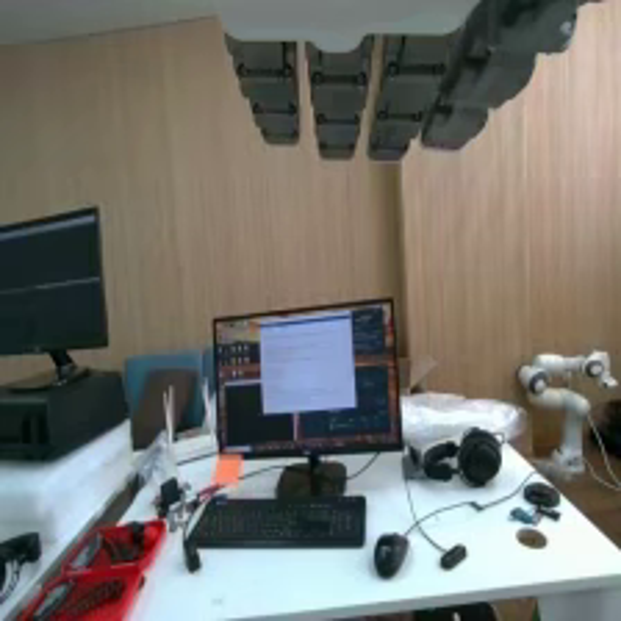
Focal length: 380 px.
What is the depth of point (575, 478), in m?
2.49
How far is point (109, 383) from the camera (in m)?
1.28
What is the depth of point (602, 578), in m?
0.72
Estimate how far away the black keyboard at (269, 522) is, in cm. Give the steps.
True size ≈ 44.7 cm
Opposite edges: (192, 524), (364, 521)
Size in pixels = √((364 − 192)² + (524 − 521)²) = 172 px
Depth = focal length × true size ÷ size in pixels = 380 × 44.7 ÷ 172 = 98.8 cm
